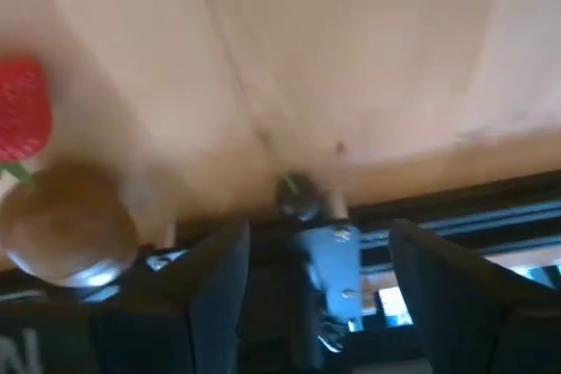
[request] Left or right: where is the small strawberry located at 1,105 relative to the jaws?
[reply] left
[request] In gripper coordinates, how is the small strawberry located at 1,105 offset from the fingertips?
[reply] left by 10.2 cm; up by 4.2 cm; forward by 1.4 cm
